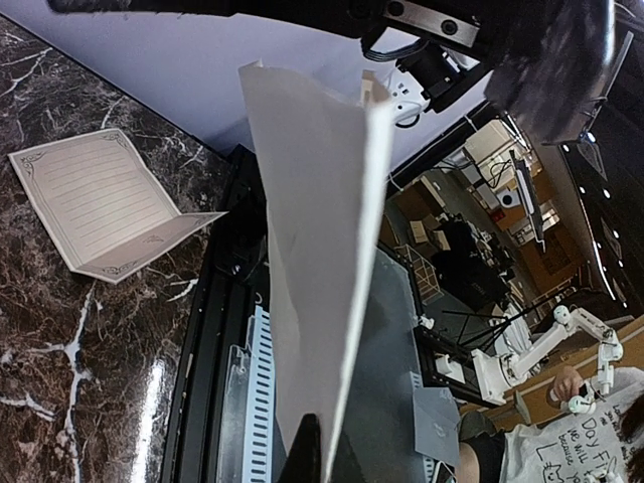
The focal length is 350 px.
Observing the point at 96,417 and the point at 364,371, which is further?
the point at 364,371

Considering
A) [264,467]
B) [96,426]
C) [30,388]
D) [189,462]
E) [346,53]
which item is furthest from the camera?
[346,53]

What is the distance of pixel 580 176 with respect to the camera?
402.6 centimetres

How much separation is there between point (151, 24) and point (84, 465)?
61.9 cm

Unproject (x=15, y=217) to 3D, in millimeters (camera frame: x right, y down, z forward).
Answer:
(-314, -26, 269)

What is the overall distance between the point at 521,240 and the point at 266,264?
4.933 meters

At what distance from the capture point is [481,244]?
3392 millimetres

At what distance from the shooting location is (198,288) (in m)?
0.410

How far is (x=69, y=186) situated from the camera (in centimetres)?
33.7

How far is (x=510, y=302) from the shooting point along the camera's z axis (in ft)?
12.029

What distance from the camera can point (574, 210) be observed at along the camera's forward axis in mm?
4139

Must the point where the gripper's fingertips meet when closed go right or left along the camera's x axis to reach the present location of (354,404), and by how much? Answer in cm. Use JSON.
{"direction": "right", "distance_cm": 6.0}

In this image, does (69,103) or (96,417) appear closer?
(96,417)

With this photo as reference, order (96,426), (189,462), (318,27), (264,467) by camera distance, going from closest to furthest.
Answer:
1. (318,27)
2. (96,426)
3. (189,462)
4. (264,467)

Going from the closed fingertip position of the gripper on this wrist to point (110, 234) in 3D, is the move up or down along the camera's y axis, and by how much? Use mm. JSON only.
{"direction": "up", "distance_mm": 63}

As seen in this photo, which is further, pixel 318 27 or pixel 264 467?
pixel 264 467

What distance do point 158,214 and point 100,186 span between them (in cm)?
8.7

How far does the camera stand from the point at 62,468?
0.191m

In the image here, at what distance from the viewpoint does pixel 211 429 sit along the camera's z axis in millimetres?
315

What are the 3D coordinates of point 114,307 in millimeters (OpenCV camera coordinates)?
(-207, 67, 315)

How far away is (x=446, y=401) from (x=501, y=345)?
9.395 ft

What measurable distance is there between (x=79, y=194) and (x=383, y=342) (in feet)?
1.834

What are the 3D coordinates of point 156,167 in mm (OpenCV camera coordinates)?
(-231, -110, 465)

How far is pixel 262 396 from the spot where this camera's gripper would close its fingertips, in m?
0.322

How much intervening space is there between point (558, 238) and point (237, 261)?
5303 millimetres

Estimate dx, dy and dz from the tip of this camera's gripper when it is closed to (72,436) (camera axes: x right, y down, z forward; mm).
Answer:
(-210, 113, 122)

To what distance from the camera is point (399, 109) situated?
16.17 inches
